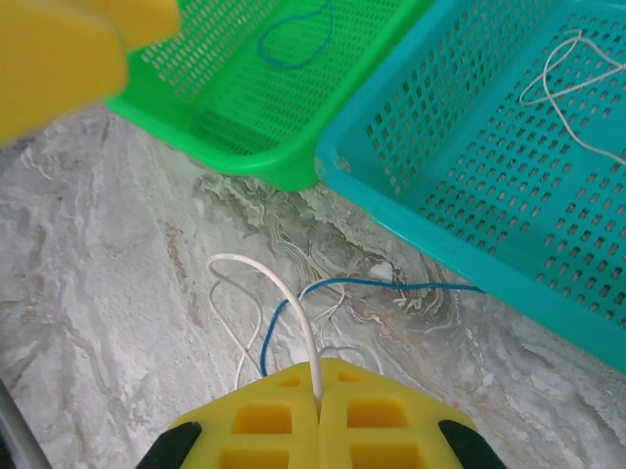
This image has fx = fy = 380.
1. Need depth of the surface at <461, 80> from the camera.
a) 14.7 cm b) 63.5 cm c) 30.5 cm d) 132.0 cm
c)
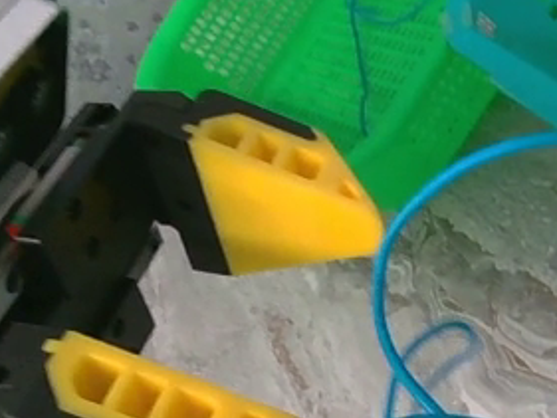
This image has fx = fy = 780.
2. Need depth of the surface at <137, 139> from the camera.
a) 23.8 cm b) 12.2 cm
a)
